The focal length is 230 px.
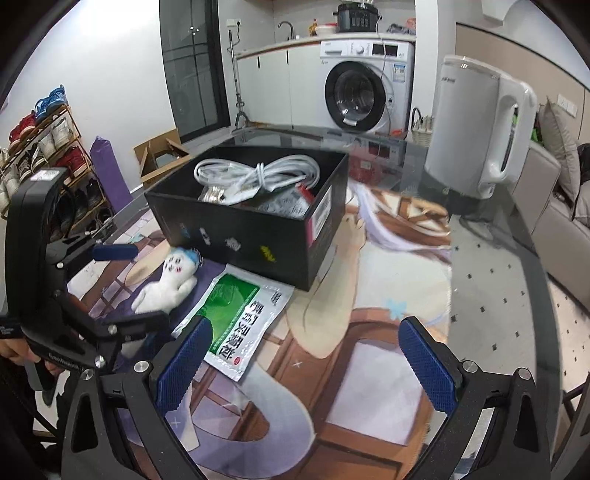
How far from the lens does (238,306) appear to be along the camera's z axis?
0.17m

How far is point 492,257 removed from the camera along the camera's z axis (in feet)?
2.50

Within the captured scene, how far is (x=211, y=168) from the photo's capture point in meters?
0.20

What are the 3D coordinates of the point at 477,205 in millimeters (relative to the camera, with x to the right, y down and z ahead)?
(281, -83, 285)

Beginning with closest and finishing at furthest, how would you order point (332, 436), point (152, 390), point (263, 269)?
1. point (152, 390)
2. point (332, 436)
3. point (263, 269)

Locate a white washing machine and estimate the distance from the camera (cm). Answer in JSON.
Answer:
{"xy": [363, 85], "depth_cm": 109.0}

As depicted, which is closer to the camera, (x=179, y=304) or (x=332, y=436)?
(x=332, y=436)

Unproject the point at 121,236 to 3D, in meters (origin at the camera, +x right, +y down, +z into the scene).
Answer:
(-0.277, -0.029, 0.254)

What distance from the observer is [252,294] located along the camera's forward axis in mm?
176

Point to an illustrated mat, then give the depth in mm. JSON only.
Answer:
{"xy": [368, 332], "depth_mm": 156}

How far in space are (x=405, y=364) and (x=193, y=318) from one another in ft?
0.46

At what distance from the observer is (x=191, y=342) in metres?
0.09

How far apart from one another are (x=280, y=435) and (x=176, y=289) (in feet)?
0.47

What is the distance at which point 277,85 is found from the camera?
1.53 meters

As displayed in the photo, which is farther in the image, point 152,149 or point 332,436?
point 152,149

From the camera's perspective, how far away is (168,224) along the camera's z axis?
0.20m

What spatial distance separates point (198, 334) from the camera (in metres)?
0.09

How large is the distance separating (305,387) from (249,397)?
1.51 inches

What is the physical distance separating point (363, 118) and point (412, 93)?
335 mm
